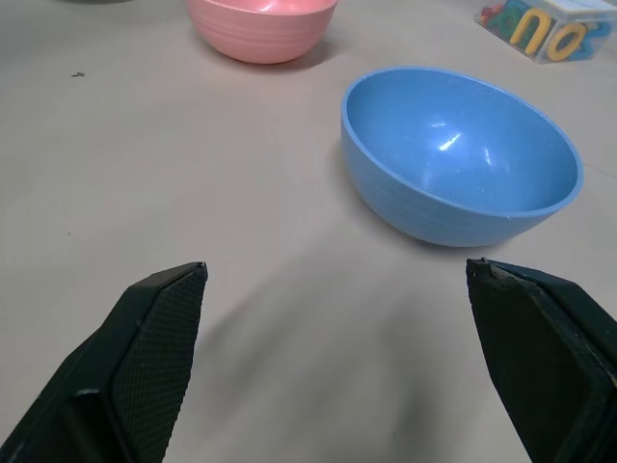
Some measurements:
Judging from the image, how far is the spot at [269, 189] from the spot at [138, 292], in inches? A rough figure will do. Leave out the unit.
6

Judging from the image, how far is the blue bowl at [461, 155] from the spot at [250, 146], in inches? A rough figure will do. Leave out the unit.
6

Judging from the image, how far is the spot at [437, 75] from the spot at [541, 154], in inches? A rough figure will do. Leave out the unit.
3

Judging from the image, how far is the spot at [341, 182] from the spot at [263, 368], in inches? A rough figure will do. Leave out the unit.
5

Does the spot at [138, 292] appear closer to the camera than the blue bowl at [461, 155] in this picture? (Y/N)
Y

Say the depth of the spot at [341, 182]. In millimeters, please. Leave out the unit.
241

